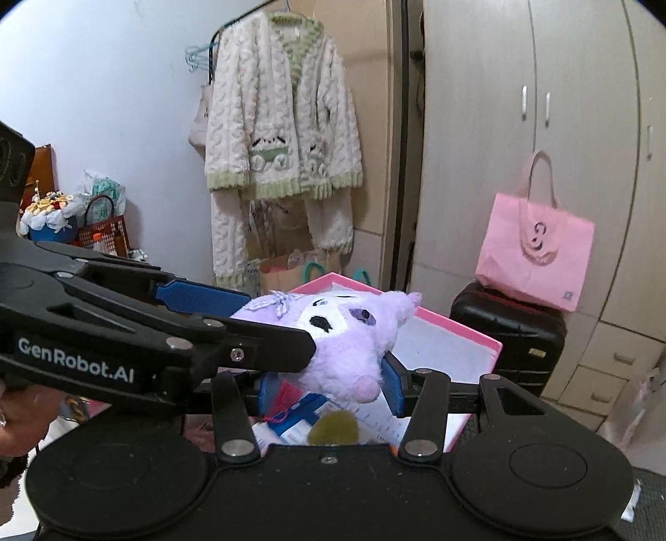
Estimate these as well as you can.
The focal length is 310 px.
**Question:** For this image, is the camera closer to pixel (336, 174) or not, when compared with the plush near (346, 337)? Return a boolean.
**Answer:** False

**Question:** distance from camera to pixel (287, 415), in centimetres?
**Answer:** 28.3 centimeters.

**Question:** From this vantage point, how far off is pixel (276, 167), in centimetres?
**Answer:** 88.1 centimeters.

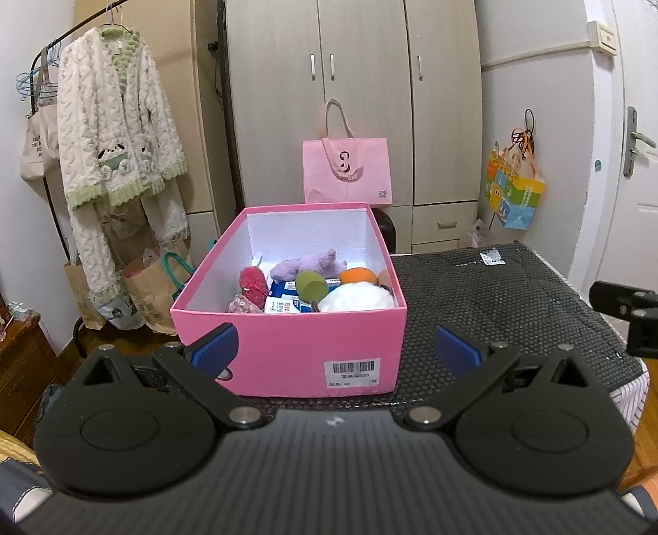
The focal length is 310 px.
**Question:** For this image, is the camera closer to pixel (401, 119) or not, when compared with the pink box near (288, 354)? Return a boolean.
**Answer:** False

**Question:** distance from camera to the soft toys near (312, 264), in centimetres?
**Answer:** 43.1 centimeters.

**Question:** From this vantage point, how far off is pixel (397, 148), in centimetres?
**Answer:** 117.3 centimeters.

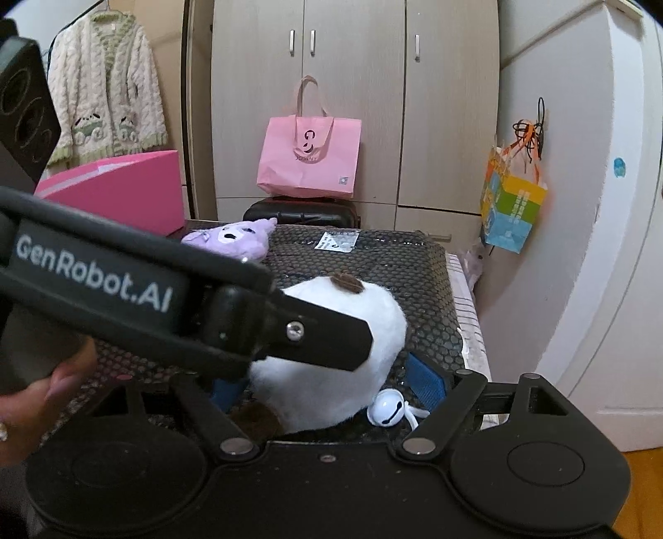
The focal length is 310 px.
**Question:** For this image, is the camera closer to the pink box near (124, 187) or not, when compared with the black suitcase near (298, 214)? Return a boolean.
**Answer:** True

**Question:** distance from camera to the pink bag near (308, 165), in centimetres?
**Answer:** 91.3 centimeters.

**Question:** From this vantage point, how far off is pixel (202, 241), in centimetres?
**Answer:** 28.9 centimeters.

